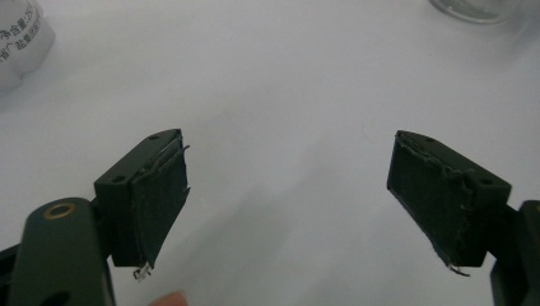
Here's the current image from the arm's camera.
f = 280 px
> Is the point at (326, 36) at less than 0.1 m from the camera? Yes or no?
No.
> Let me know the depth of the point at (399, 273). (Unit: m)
0.129 m.
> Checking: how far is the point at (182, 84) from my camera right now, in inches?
7.0 in.
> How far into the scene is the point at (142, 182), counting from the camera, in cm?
7.4 cm.
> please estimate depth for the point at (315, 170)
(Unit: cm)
15.4 cm.
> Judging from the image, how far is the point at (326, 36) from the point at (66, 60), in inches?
7.3 in.
